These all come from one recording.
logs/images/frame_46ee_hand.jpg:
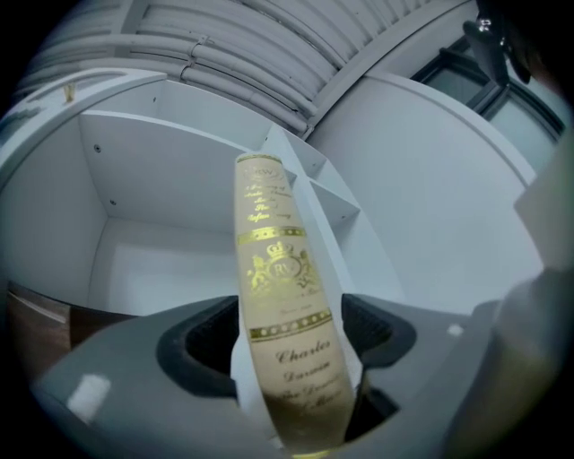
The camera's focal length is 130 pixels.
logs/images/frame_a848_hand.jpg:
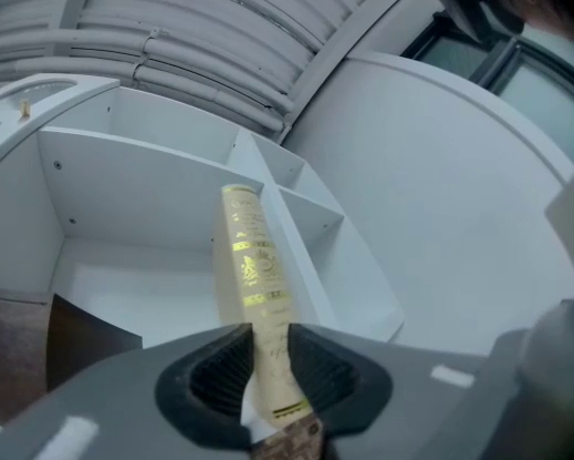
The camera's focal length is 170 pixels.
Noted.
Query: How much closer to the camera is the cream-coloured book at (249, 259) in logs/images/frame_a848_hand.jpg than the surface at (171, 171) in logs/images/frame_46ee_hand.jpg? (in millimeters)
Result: 48
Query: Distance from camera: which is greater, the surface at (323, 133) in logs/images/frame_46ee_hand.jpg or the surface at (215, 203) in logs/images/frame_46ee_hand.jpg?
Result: surface at (323, 133) in logs/images/frame_46ee_hand.jpg
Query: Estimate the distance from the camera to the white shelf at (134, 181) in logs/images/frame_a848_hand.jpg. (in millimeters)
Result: 201
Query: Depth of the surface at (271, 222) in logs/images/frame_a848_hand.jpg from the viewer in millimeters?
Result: 269
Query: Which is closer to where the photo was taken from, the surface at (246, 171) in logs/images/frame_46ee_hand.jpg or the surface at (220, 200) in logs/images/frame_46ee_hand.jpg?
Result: surface at (246, 171) in logs/images/frame_46ee_hand.jpg
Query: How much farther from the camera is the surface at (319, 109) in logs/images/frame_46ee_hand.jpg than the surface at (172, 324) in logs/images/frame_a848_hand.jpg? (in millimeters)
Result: 757
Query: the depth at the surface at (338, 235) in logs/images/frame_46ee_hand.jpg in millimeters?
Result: 484
